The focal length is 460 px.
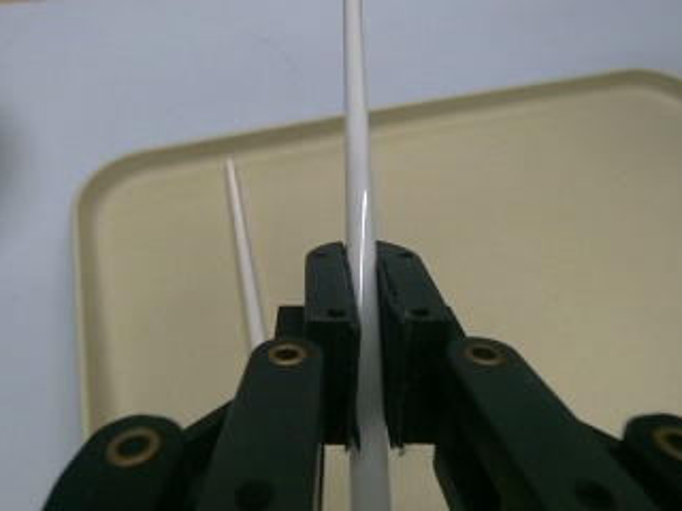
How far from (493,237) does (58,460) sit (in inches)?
7.85

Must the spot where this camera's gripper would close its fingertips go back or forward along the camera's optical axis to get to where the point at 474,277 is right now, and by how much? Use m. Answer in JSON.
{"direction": "forward", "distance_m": 0.096}

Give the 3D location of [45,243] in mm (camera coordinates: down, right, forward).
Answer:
(-5, -132, 198)

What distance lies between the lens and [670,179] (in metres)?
0.268

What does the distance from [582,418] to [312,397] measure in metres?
0.151

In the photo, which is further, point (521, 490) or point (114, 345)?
point (114, 345)

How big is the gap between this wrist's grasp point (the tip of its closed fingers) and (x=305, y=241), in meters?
0.101

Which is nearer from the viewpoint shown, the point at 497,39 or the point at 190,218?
the point at 190,218

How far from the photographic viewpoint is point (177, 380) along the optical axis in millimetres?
165

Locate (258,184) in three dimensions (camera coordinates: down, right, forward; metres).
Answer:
(-0.036, -0.042, 0.232)

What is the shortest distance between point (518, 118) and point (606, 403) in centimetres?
18.0

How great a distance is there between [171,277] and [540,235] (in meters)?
0.173

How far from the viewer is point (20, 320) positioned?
0.571 ft

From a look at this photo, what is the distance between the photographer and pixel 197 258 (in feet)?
0.653

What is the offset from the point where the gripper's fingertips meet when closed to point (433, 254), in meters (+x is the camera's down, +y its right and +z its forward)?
(-0.008, 0.040, 0.101)

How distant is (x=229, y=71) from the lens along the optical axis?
297 mm

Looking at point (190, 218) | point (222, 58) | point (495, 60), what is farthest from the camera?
point (495, 60)

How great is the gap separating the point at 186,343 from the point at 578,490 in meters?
0.151

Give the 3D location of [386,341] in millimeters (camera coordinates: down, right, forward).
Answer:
(16, 8, 87)

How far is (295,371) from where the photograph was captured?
6.7cm

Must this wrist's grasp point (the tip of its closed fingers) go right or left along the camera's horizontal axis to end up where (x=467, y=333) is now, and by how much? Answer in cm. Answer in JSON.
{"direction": "right", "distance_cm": 4.9}

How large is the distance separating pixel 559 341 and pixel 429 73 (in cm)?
20.4

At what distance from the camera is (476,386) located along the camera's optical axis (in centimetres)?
6.5

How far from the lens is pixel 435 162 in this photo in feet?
0.840

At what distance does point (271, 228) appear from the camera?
0.702 ft

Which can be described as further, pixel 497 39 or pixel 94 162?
pixel 497 39

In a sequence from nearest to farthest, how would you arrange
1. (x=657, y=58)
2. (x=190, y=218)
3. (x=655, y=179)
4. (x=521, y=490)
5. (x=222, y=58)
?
(x=521, y=490) → (x=190, y=218) → (x=655, y=179) → (x=222, y=58) → (x=657, y=58)
